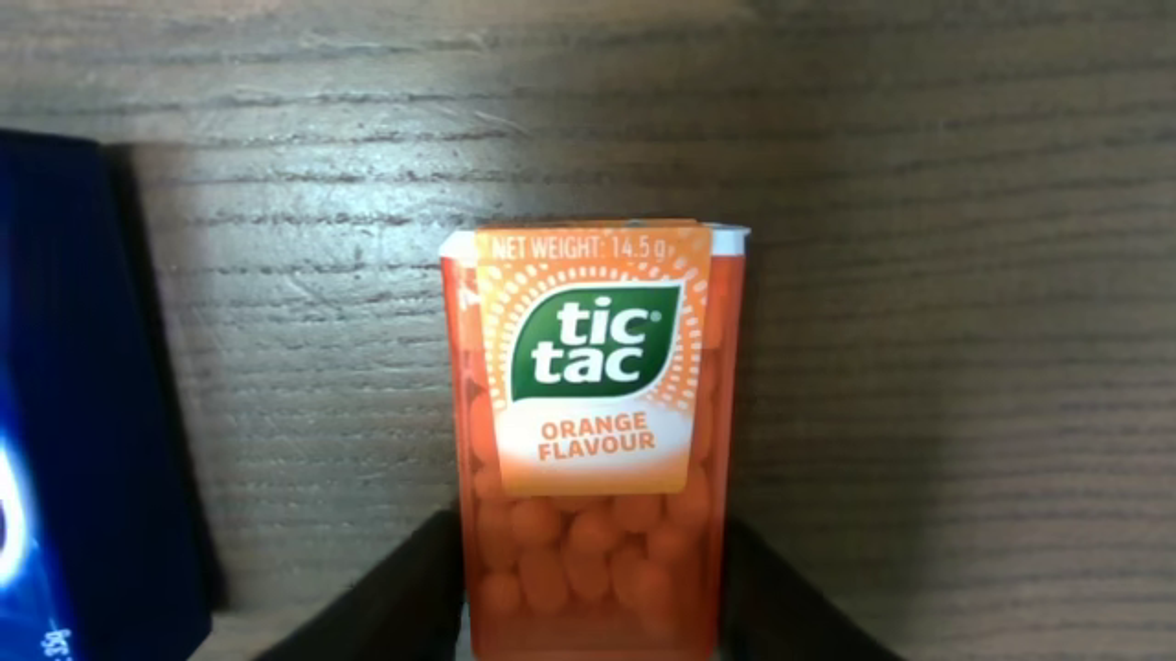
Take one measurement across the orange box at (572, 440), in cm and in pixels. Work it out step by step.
Actual size ≈ 3.5 cm
Edges: (458, 440), (728, 440)
Size in pixels = 728 - 458 = 270 px
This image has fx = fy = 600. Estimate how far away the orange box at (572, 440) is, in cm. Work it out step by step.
Depth = focal length × actual size / size in pixels = 600 × 3.5 / 270 = 7.8 cm
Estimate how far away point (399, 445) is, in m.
0.091
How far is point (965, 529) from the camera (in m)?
0.096
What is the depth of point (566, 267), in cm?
7.1
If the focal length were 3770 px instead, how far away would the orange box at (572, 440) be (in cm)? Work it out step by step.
Depth = focal length × actual size / size in pixels = 3770 × 3.5 / 270 = 48.9 cm
